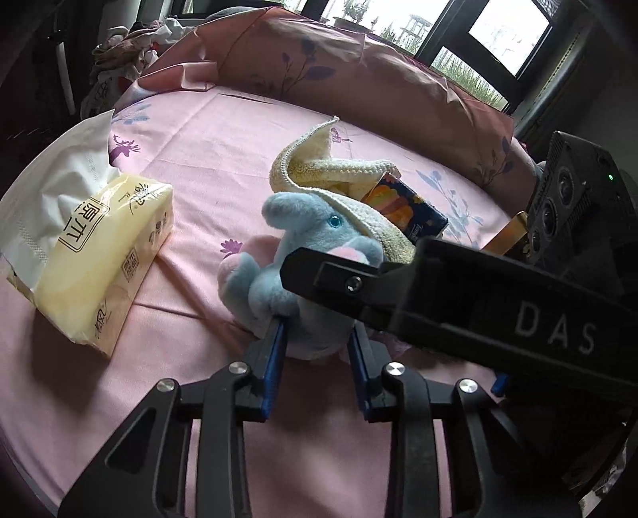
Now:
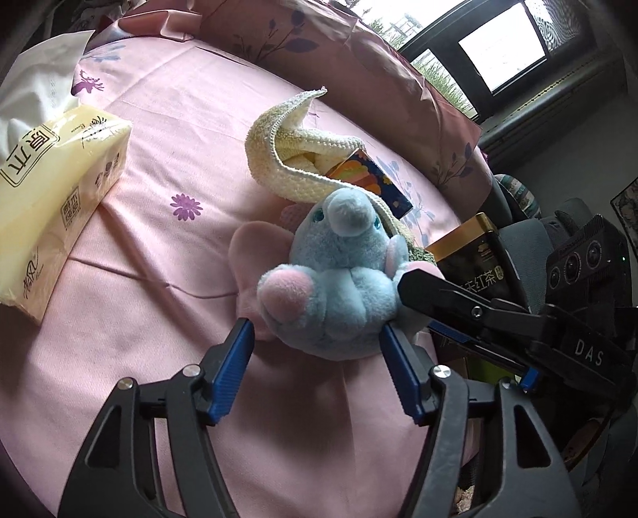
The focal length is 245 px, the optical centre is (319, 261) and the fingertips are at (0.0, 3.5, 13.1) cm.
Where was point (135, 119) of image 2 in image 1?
[176, 175]
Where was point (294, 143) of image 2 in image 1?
[316, 175]
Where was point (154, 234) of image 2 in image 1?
[208, 279]
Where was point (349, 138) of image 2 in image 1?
[376, 162]
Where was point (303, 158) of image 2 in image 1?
[335, 189]
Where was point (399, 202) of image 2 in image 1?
[432, 220]
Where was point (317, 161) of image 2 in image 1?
[351, 191]
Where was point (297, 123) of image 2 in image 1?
[321, 154]
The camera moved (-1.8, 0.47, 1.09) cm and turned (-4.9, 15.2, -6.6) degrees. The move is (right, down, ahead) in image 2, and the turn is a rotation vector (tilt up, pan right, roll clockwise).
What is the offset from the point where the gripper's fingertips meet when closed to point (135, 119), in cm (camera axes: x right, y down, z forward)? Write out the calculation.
Same point in image 1: (176, 175)
Lens distortion: too large to triangulate
Depth ≈ 14.2 cm
Right of the camera ≈ -16.2 cm
Down from the camera ≈ -12.5 cm
From the fingertips = (right, down, depth) − fingertips = (-16.2, -12.5, 14.2) − (0.0, 3.5, 13.1) = (-16.2, -16.0, 1.1) cm
Between the fingers? no
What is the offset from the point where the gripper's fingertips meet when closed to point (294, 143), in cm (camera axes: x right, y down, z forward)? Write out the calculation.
Same point in image 1: (316, 175)
Lens distortion: too large to triangulate
Depth ≈ 16.6 cm
Right of the camera ≈ -1.9 cm
Down from the camera ≈ -8.7 cm
From the fingertips = (right, down, depth) − fingertips = (-1.9, -8.7, 16.6) − (0.0, 3.5, 13.1) = (-1.9, -12.2, 3.5) cm
Between the fingers? no
